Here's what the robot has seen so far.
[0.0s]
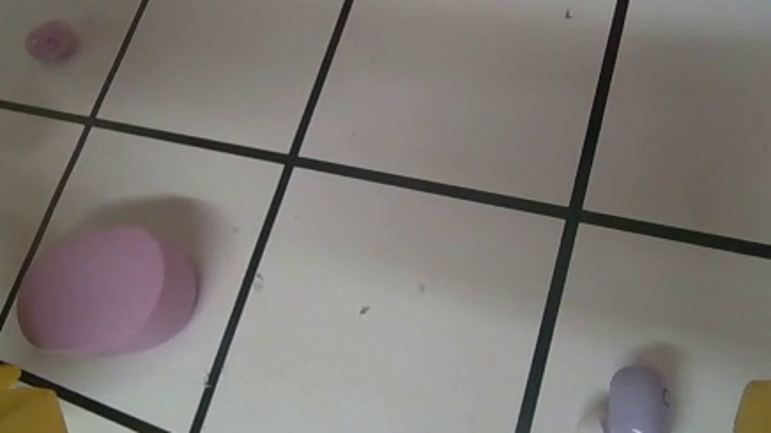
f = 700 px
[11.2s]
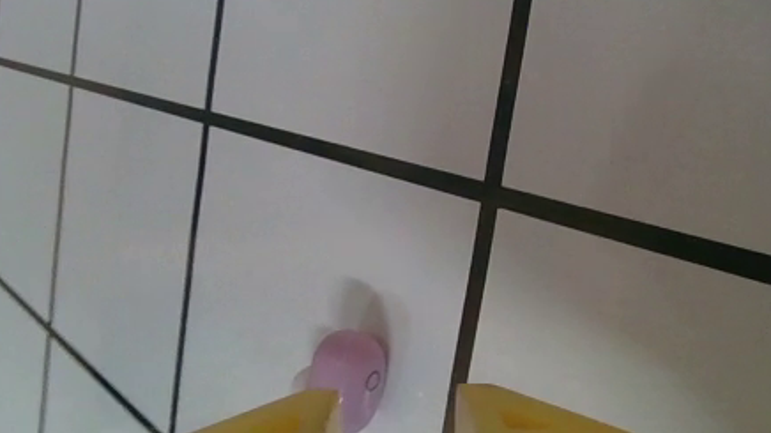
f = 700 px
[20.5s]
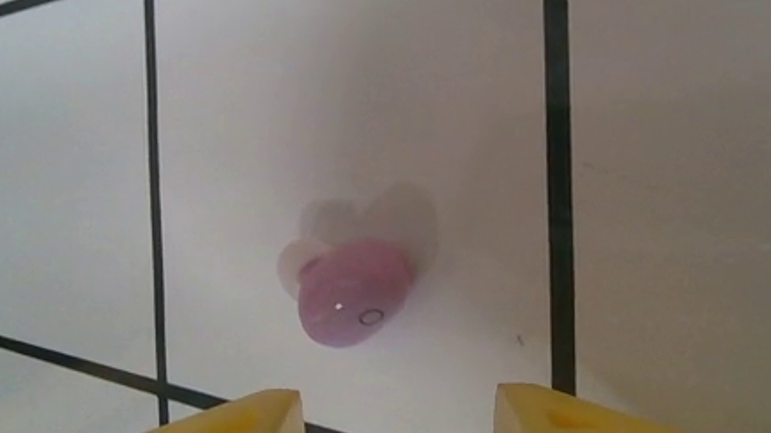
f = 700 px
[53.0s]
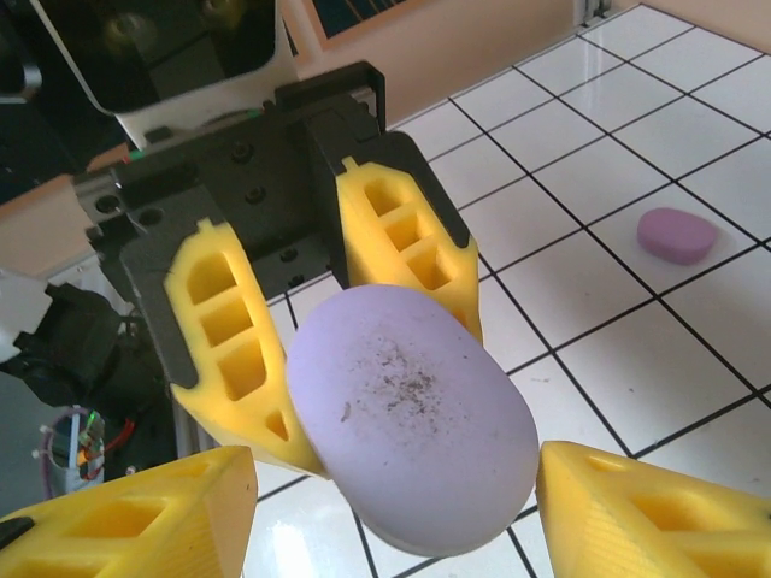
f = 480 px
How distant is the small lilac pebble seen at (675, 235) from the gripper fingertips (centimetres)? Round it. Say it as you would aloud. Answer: forty centimetres
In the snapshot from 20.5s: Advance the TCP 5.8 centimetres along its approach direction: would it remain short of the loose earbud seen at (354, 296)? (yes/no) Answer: no
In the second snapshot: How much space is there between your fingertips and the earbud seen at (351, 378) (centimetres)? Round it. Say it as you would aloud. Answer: five centimetres
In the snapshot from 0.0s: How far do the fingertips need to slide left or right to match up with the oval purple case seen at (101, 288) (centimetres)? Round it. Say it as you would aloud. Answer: left: ten centimetres
